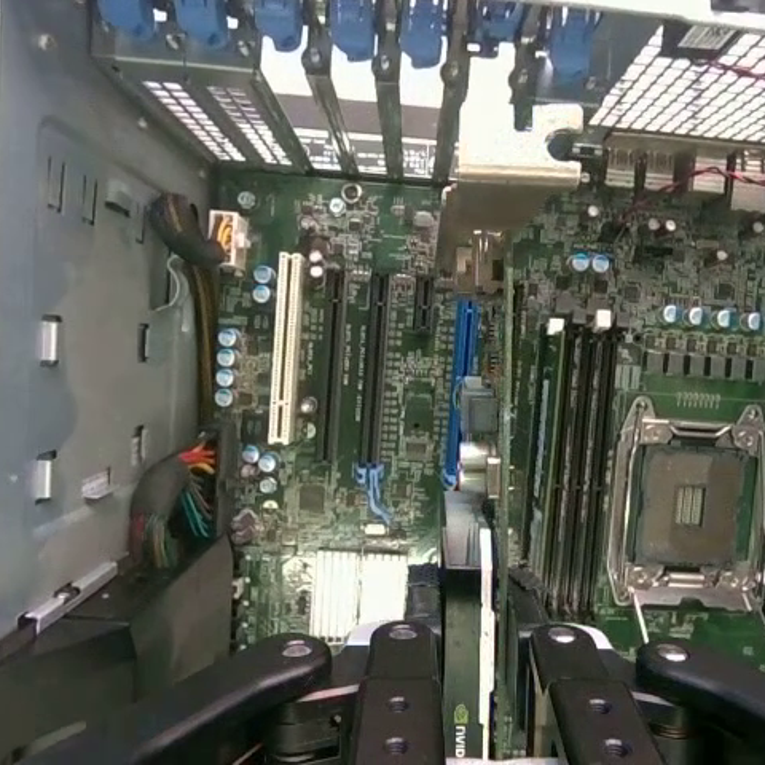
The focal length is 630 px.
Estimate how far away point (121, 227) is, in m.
0.21
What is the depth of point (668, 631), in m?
0.31
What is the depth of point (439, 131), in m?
0.23
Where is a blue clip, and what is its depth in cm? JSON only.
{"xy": [286, 31], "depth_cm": 17.1}
